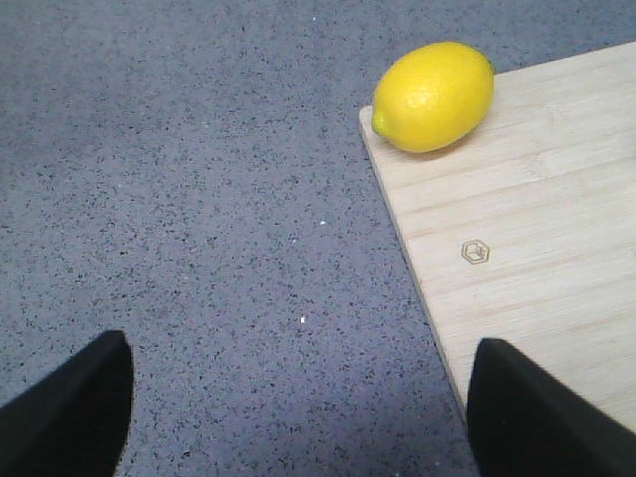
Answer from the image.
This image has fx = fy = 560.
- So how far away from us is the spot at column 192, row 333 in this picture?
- Approximately 36.8 cm.
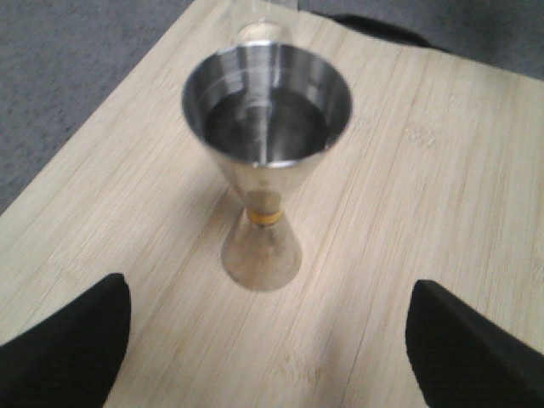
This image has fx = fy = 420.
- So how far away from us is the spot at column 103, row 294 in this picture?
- Approximately 9.7 cm.
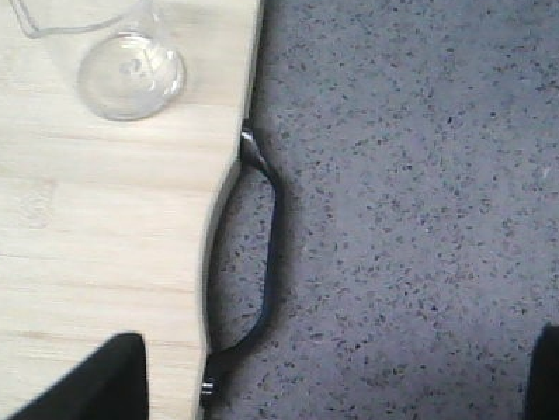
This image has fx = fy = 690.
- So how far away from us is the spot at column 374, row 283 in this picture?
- Approximately 26.9 cm.
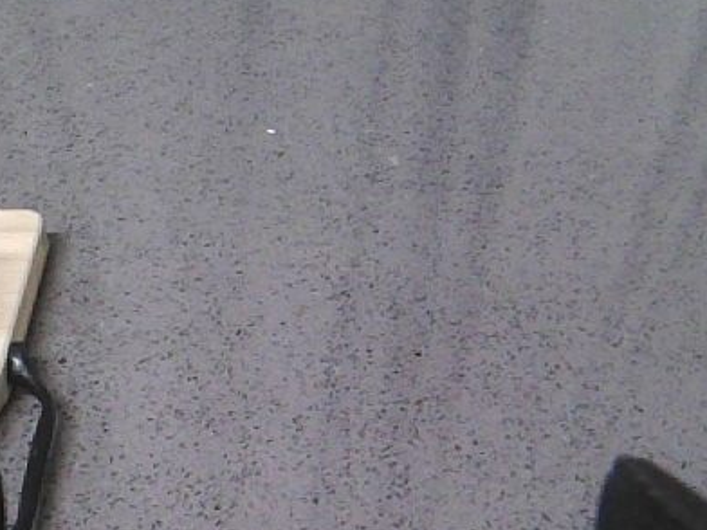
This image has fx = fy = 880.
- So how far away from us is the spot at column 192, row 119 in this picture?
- Approximately 50.3 cm.
